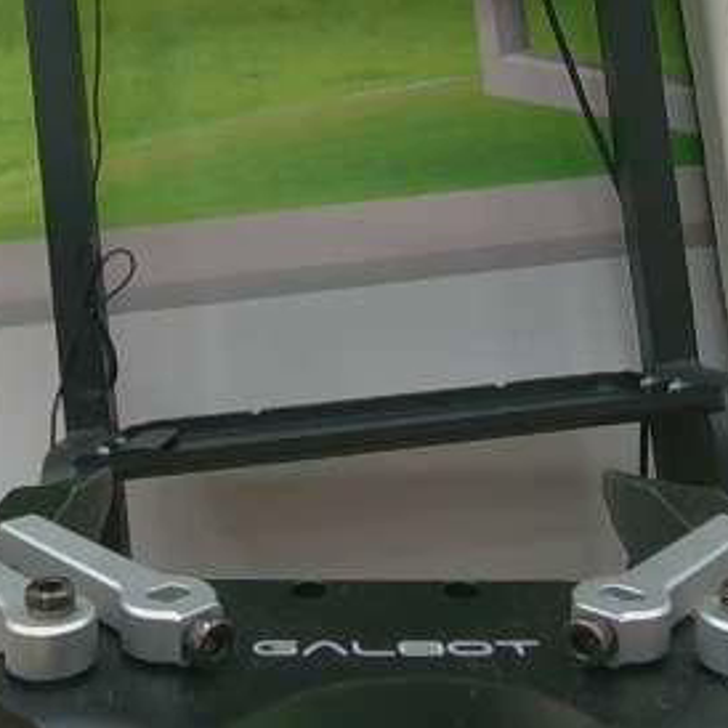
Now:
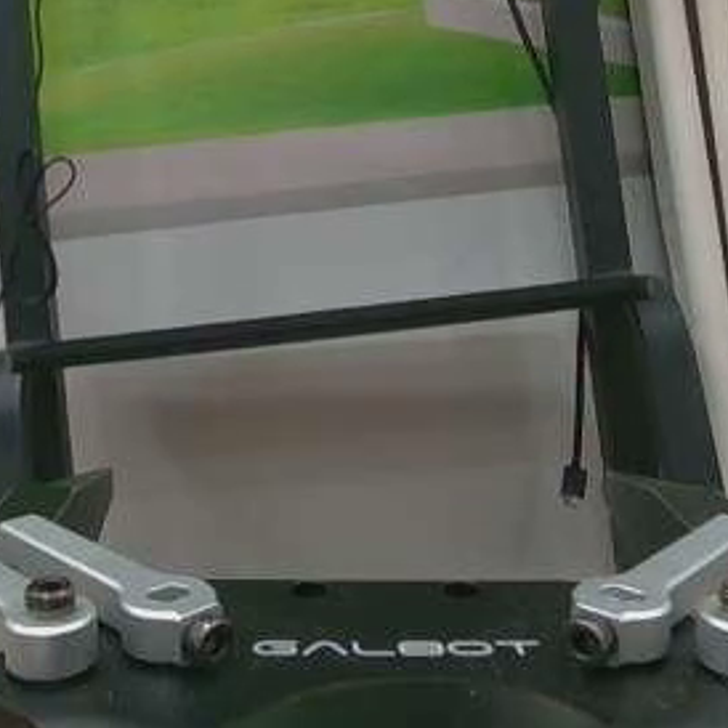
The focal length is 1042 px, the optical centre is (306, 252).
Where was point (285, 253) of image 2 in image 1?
[341, 327]
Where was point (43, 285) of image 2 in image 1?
[103, 378]
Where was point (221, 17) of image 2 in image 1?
[277, 87]
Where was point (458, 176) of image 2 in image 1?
[516, 248]
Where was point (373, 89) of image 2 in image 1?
[430, 159]
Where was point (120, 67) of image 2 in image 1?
[175, 139]
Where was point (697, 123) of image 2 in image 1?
out of view
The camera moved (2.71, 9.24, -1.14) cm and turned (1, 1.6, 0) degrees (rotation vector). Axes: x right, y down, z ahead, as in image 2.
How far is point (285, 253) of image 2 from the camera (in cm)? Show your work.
Match in image 1: (341, 327)
Lens distortion: small
With the camera's turn undone = (341, 327) rotated by (-1, -1.6, 0) degrees = (312, 345)
Parallax in y = 345 - 253 = 92 px
Pixels from centre = 345 - 252 = 93 px
Depth = (focal length * move down - pixels from centre * move ahead) / parallax = (1042 * 9.24 - 93 * (-1.14)) / 92 = (9628.08 - (-106.02)) / 92 = 9734.1 / 92 = 105.8 cm
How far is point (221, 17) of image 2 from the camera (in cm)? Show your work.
Match in image 1: (277, 87)
Lens distortion: small
With the camera's turn undone = (277, 87) rotated by (-1, -1.6, 0) degrees = (248, 105)
Parallax in y = 105 - 17 = 88 px
Pixels from centre = 105 - 252 = -147 px
Depth = (focal length * move down - pixels from centre * move ahead) / parallax = (1042 * 9.24 - (-147) * (-1.14)) / 88 = (9628.08 - 167.58) / 88 = 9460.5 / 88 = 107.5 cm
